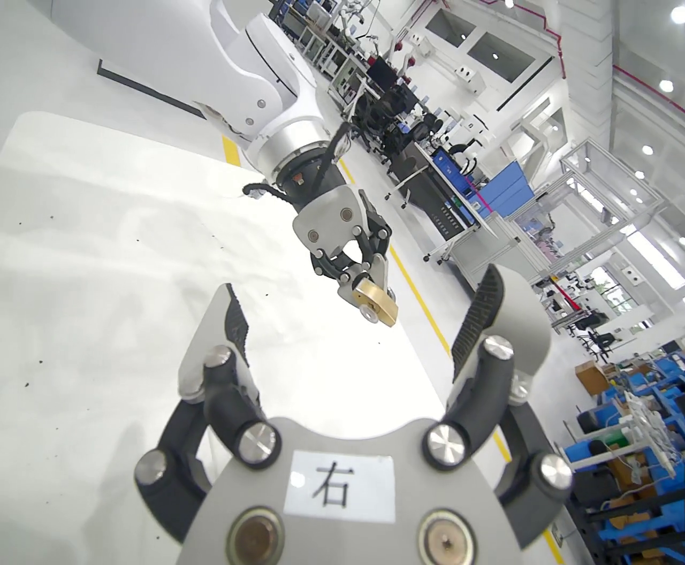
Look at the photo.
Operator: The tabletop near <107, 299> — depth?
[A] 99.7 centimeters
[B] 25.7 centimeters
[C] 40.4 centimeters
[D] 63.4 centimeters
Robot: B
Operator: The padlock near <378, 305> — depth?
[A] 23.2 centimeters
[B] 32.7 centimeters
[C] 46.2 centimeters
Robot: A
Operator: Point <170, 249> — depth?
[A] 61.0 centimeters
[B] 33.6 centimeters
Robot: B
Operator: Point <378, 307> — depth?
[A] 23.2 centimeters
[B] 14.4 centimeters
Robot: A
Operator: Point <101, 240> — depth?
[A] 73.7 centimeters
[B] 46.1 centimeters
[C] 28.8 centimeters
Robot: C
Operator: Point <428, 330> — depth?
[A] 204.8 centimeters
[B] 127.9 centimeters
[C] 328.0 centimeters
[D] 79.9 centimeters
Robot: A
